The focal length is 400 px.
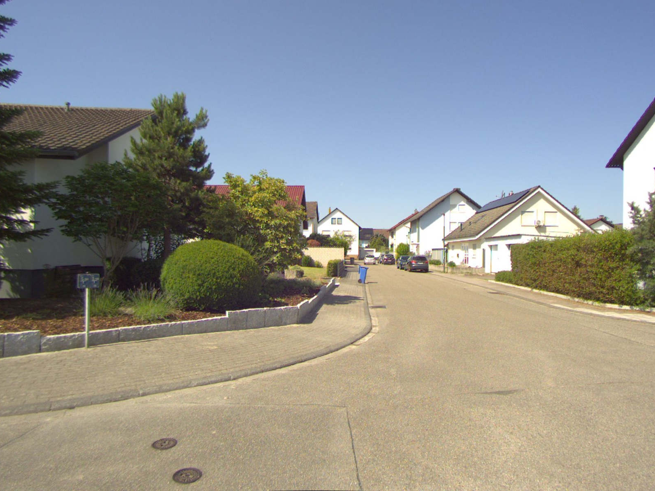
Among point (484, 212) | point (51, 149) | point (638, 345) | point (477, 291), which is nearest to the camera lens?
point (638, 345)

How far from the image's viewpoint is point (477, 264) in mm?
37911

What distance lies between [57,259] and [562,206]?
127ft

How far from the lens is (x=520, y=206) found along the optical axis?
3742 cm

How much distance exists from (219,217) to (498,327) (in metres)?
7.74

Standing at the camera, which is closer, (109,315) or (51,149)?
(109,315)

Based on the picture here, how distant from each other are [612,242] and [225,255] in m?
11.5

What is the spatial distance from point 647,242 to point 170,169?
1462cm

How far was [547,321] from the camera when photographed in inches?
371

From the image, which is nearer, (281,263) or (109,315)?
(109,315)

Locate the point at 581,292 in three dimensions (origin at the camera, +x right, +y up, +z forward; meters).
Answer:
(8.68, -1.56, 13.99)

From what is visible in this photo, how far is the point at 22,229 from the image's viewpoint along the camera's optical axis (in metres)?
10.6

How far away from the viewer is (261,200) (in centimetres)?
1175

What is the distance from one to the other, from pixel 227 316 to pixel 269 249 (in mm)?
4816

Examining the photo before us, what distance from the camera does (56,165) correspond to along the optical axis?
38.9 feet

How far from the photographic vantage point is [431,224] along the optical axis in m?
64.3

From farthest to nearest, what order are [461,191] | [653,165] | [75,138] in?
[461,191]
[653,165]
[75,138]

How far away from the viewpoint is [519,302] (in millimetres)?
13549

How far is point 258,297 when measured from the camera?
34.5 ft

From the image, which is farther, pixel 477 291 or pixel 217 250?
pixel 477 291

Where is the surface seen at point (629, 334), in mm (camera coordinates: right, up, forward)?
(6018, -1715, 8172)

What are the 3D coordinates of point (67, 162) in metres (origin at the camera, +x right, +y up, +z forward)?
(-8.18, 2.52, 12.50)

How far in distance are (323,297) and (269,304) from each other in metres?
3.77
